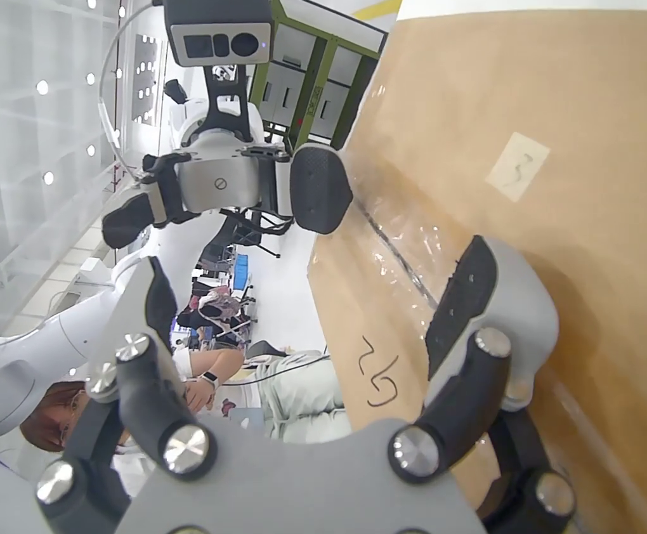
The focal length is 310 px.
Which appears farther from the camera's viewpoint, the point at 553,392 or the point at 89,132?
the point at 89,132

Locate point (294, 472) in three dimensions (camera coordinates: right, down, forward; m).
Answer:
(-0.006, 0.038, 0.058)

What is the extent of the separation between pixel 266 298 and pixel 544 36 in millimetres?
3698

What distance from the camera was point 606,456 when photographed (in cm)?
7.4

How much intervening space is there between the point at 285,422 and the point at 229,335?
2899mm

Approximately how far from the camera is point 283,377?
978mm

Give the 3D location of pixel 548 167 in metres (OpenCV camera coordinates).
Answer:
(0.070, -0.031, 0.090)

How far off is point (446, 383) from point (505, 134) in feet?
0.298

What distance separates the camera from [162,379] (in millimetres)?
73

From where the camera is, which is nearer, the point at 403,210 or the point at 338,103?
the point at 403,210

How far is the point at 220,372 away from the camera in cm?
95.2

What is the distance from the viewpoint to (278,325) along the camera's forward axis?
3.085 meters

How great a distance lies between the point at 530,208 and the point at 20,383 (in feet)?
2.117

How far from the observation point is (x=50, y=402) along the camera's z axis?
78.0 centimetres

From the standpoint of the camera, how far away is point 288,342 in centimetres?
273.4

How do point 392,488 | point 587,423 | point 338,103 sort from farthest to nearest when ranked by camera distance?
point 338,103
point 587,423
point 392,488

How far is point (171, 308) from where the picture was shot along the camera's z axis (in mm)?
103

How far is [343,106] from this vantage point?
5.776 feet

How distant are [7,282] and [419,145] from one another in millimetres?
6509

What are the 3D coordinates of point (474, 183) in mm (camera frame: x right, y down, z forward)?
(60, -33, 118)

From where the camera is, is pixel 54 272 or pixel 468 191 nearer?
pixel 468 191

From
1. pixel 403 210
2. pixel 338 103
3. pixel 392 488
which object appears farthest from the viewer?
pixel 338 103

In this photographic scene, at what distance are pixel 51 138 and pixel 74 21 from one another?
2.072m
